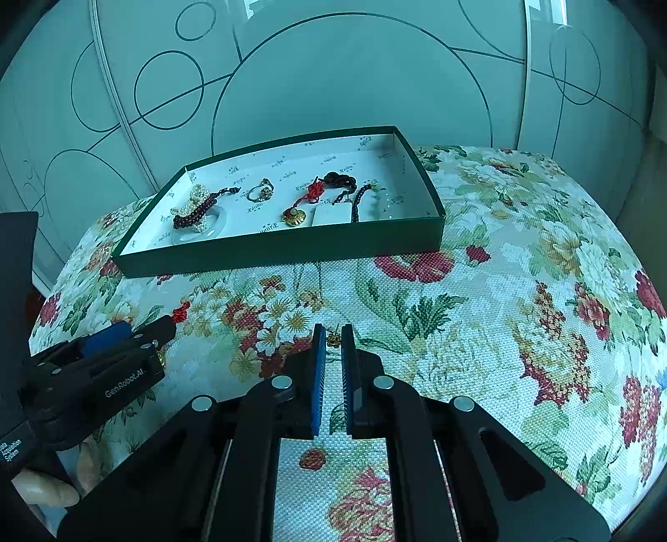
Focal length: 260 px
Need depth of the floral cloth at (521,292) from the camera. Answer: 0.155 meters.
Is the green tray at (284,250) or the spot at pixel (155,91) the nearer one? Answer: The green tray at (284,250).
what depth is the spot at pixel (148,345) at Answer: 0.105 meters.
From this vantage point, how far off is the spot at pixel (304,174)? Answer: 0.309 meters.
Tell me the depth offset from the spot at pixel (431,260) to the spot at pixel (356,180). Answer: 0.089 meters.
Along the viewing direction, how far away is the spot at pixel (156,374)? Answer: 0.104 meters.
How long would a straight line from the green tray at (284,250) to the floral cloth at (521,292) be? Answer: 0.186 meters.
